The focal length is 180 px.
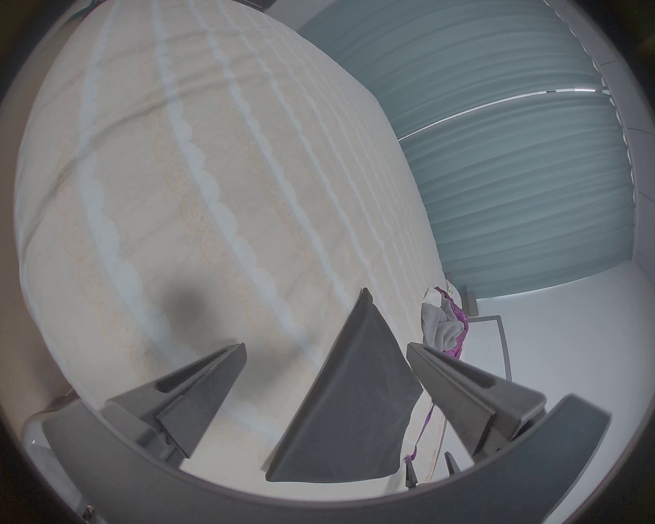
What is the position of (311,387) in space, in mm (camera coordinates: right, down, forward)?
(-15, 120, 148)

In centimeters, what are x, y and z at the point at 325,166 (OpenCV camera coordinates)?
(-0.2, -13.6, 23.3)

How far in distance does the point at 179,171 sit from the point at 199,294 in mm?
89

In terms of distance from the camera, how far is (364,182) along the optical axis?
1.068 feet

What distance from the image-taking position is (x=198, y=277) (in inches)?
3.91

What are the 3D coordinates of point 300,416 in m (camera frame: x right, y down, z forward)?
(-0.023, 0.134, 0.123)

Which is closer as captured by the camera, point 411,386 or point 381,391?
point 381,391

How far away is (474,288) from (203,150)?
7.133 ft

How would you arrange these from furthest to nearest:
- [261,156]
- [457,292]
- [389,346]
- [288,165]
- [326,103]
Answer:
1. [457,292]
2. [326,103]
3. [389,346]
4. [288,165]
5. [261,156]

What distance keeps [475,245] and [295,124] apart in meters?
1.766

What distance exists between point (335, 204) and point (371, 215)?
0.111 meters

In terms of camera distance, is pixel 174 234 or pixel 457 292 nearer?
pixel 174 234

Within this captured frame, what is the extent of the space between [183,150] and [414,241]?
0.626 meters

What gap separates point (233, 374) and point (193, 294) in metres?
0.055

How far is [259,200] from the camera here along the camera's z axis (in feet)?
0.476

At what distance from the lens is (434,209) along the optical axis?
1350mm

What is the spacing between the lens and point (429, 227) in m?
1.059

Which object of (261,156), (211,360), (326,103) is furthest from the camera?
(326,103)

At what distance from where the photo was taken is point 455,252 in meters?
1.443

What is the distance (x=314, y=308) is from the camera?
6.73 inches

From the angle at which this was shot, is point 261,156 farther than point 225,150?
Yes

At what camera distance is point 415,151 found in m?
1.188

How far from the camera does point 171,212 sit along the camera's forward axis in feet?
0.295
